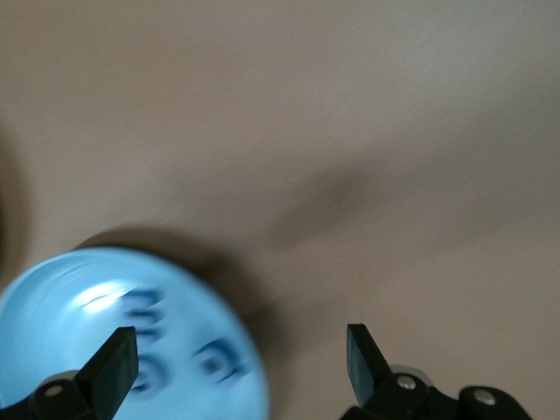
Q1. How far is the blue plate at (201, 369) laterally from where the fingertips are?
A1. Something like 35 millimeters left.

Q2. remaining TCP advance to the blue plate?
A2. I'd say 78 millimeters.

Q3. Based on the wrist camera image, which vertical direction must the end effector shift to point directly at the blue plate?
A3. Down from the camera's view.

